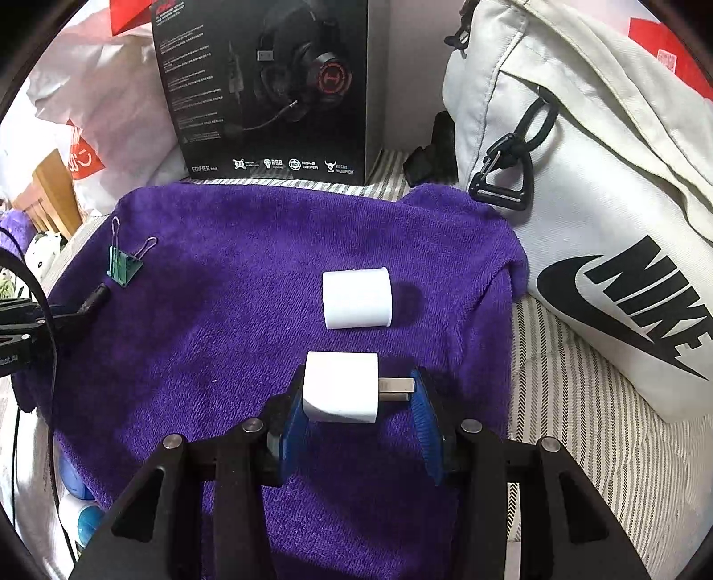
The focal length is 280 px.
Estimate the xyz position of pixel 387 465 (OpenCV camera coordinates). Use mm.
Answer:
(11, 70, 103)

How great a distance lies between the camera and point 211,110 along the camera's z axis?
0.178 metres

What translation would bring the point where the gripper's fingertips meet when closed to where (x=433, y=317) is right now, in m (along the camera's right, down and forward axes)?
(0.037, -0.029, 0.014)

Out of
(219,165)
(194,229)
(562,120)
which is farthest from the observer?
(219,165)

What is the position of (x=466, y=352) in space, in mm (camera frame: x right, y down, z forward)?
(51, 24, 125)

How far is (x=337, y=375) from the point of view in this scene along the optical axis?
0.101 meters

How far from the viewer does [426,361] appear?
0.428 feet

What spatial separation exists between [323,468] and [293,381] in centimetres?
4.2

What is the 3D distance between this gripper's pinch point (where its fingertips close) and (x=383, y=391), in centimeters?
2.5

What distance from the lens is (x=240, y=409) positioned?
116mm

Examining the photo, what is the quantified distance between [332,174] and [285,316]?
0.145m

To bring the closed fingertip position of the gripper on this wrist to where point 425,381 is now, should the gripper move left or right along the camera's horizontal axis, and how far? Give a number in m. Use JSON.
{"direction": "right", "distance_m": 0.024}

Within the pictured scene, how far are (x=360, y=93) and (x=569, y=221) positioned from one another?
6.45 inches

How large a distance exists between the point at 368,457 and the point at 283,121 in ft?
0.798

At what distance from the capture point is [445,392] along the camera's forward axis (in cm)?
12.1

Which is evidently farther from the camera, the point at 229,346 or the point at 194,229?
the point at 194,229

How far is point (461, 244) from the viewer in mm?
141

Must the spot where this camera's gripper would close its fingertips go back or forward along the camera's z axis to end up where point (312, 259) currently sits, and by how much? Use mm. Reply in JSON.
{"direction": "forward", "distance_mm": 38}

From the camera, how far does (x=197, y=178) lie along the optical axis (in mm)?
251

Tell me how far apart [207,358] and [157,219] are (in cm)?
15.8

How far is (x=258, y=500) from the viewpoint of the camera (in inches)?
1.93

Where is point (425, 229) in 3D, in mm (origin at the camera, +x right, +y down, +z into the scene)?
(36, -42, 148)

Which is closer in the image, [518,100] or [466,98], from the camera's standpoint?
[518,100]

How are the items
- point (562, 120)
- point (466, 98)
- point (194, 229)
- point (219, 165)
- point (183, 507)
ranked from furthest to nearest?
point (219, 165)
point (194, 229)
point (466, 98)
point (562, 120)
point (183, 507)

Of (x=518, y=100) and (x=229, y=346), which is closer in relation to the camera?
(x=518, y=100)

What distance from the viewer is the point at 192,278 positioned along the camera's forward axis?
0.162 meters

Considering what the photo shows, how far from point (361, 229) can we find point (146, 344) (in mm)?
156
